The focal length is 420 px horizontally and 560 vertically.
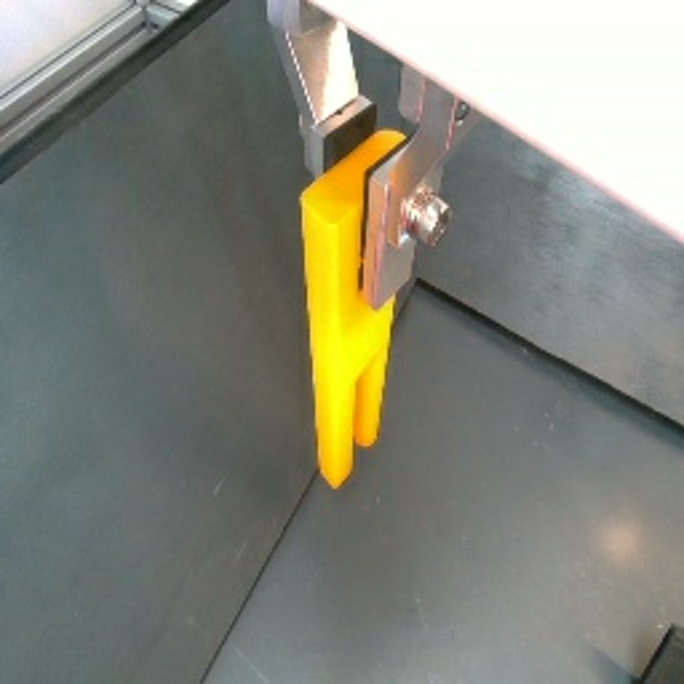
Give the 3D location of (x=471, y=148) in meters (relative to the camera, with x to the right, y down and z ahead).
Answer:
(0.112, -0.120, 0.339)

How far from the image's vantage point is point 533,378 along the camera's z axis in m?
0.33

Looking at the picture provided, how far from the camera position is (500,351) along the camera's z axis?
13.28 inches

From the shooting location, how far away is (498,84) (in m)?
0.07

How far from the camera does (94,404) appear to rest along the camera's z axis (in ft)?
0.69

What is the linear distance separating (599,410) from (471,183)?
16.4cm

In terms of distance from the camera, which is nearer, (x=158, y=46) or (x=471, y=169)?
(x=158, y=46)

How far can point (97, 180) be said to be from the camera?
214 millimetres

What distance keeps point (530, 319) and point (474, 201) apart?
0.274 feet

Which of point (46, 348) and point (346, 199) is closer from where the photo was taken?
point (346, 199)

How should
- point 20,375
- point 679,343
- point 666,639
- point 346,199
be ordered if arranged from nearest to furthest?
point 346,199 → point 20,375 → point 666,639 → point 679,343

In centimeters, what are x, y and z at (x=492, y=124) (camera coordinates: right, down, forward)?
(12.7, -13.2, 33.2)

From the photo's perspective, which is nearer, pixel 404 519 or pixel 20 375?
pixel 20 375

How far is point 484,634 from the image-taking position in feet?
0.82

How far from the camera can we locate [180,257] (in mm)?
238

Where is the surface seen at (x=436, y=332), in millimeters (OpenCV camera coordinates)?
(86, -8, 348)

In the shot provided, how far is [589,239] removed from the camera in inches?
12.09

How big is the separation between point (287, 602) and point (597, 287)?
275 mm

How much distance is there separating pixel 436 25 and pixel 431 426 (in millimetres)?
256

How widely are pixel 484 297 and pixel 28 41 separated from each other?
696mm

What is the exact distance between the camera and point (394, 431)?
0.31m

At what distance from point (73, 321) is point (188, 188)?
0.273ft

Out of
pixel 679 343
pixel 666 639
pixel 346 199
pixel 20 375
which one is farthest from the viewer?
pixel 679 343
